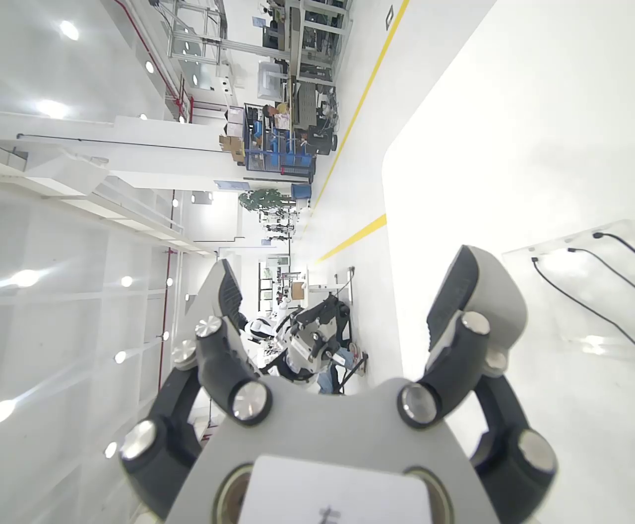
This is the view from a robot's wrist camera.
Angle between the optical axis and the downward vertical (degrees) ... 80 degrees
